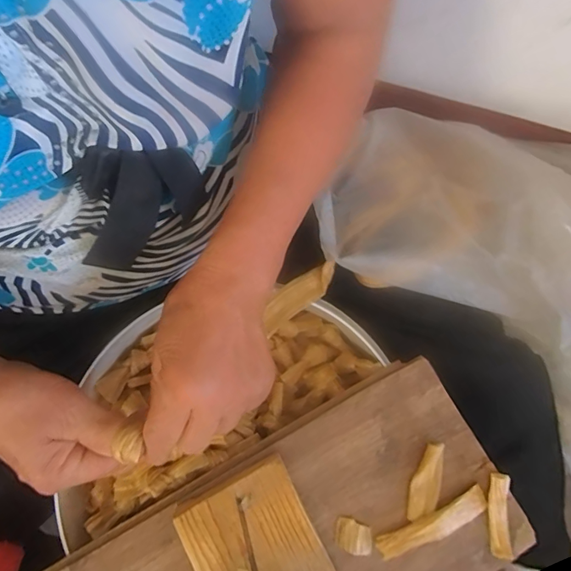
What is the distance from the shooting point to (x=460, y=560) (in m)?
0.334

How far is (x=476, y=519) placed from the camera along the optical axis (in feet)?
1.113

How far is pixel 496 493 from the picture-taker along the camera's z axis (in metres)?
0.332

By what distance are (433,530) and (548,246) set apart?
0.244 m

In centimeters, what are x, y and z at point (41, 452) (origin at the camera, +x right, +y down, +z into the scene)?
(-14.5, 9.8, 25.2)

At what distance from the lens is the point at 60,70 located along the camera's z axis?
171mm

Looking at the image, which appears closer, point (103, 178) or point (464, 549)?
point (103, 178)

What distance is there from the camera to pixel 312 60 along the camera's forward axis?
0.855 ft

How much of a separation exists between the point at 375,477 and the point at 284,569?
93 millimetres

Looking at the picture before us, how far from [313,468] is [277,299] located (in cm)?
13.6

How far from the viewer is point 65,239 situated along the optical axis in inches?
10.88

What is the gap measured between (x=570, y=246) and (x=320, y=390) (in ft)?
0.807

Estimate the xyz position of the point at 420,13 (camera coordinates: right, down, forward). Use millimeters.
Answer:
(134, -272, 415)

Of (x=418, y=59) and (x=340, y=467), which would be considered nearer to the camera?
(x=340, y=467)

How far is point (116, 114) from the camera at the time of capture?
0.191 m

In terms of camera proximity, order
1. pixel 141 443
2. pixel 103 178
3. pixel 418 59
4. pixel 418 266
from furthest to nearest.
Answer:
pixel 418 59 → pixel 418 266 → pixel 141 443 → pixel 103 178

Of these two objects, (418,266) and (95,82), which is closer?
(95,82)

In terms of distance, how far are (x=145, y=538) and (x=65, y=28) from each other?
0.337 m

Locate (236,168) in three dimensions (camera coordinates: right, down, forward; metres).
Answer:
(-0.039, -0.092, 0.329)

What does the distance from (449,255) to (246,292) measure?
7.39 inches

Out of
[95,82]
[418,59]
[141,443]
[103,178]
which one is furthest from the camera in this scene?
[418,59]

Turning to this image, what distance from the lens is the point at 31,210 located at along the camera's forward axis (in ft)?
0.816

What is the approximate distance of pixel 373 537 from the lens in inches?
13.06
